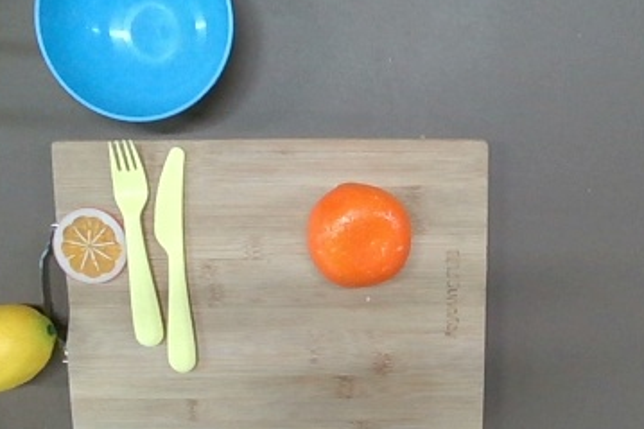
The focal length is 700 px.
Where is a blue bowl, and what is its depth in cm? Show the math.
Pixel: (133, 0)
Endpoints: (34, 18), (232, 18)
Size in pixels = 232 - 34 = 198 px
Real size ≈ 13.2 cm
Distance from the camera = focal length · real size / size in pixels = 700 · 13.2 / 198 = 46.7 cm
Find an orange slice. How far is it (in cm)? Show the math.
Pixel: (88, 243)
Endpoints: (88, 209), (88, 282)
Size in pixels = 282 - 209 = 73 px
Real size ≈ 5.6 cm
Distance from the camera = focal length · real size / size in pixels = 700 · 5.6 / 73 = 53.7 cm
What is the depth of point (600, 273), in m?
0.552
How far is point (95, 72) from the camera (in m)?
0.495
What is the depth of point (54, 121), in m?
0.530
